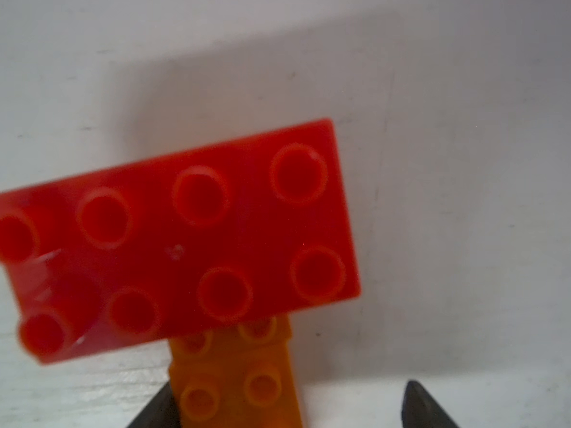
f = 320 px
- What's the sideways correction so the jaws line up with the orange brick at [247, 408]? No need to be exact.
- left by 1 cm
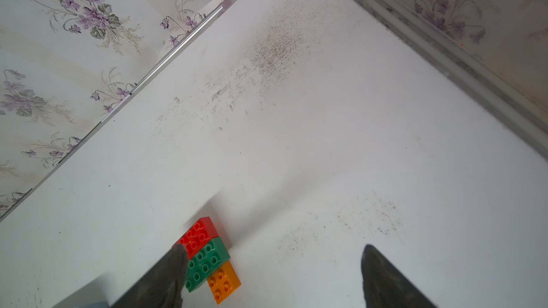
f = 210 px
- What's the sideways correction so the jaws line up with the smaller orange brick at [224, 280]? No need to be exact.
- left by 6 cm
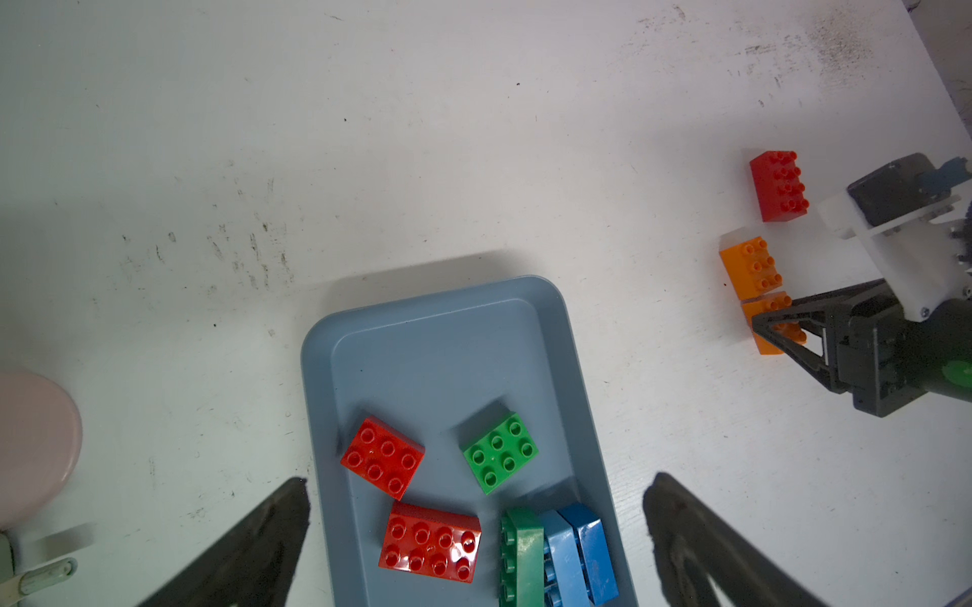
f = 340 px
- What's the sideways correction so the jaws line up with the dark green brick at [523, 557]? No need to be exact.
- right by 3 cm
